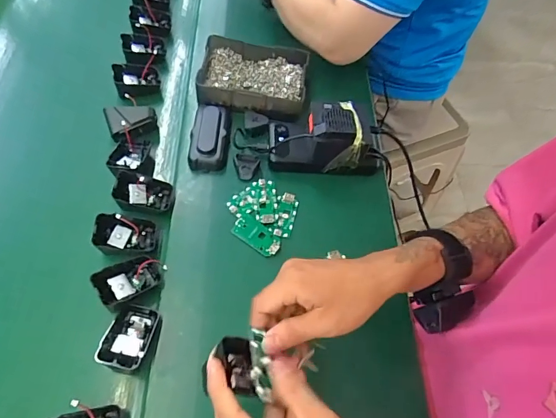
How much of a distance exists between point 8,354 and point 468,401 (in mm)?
664

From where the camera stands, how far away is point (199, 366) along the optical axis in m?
0.43

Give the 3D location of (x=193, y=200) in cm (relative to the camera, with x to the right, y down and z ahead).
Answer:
(-11.1, -1.2, 51.5)

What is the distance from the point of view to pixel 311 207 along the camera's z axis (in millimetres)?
535

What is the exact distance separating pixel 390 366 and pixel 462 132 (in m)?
0.66

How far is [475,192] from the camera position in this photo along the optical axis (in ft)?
4.53

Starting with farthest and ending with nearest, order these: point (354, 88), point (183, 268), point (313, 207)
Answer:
point (354, 88), point (313, 207), point (183, 268)

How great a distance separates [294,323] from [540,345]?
0.586 feet

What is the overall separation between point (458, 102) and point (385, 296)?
5.686 ft

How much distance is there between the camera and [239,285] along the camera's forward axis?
47.7cm

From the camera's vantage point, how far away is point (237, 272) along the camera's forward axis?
48.2cm

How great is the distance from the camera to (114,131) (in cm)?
54.1

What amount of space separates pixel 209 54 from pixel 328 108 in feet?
0.77

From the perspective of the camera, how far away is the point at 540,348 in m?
0.27

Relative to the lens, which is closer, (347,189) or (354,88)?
(347,189)

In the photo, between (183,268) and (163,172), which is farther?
(163,172)

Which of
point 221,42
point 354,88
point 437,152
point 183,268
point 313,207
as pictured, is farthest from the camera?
point 437,152

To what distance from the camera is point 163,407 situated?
40.4 cm

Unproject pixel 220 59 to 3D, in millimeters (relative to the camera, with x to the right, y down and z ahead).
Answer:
(-92, -239, 631)

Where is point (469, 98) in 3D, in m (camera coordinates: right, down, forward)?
(0.878, -0.508, 1.832)

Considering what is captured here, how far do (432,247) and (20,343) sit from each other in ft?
2.14

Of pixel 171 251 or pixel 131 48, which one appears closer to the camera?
pixel 171 251

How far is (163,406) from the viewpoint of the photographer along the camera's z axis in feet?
1.33
